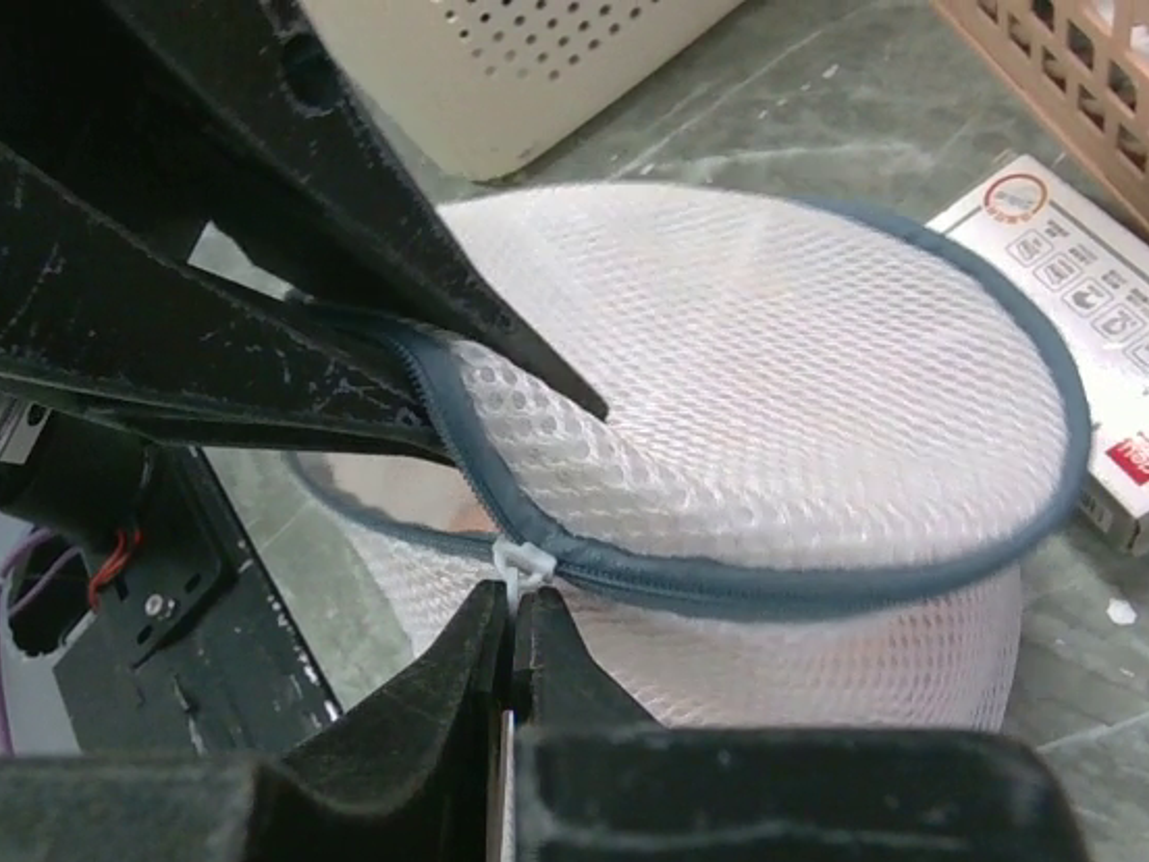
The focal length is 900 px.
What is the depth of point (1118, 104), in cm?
26.3
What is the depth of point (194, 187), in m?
0.118
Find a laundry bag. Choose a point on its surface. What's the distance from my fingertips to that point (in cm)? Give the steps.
Where the fingertips would meet: pixel (519, 607), depth ≈ 14.9 cm
Laundry bag: pixel (780, 528), depth ≈ 14.0 cm
Ahead = object depth - fingertip depth = 14.0 - 14.9 = -0.9 cm
Right of the fingertips ≈ 4.1 cm
Down from the fingertips ≈ -1.3 cm
Distance = sqrt(ahead^2 + right^2 + down^2) = sqrt((-0.9)^2 + 4.1^2 + (-1.3)^2) = 4.4 cm
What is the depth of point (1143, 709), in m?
0.241
